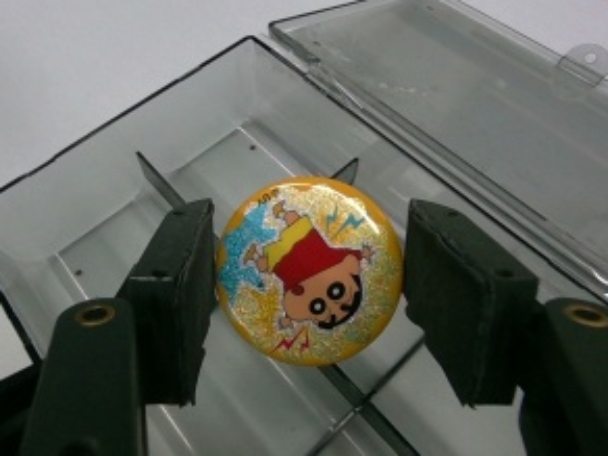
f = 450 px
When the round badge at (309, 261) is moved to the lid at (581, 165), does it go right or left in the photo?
Right
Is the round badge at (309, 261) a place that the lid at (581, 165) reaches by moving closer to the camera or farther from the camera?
Closer
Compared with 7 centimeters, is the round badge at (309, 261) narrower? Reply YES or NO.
YES
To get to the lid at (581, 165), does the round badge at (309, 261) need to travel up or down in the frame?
Up
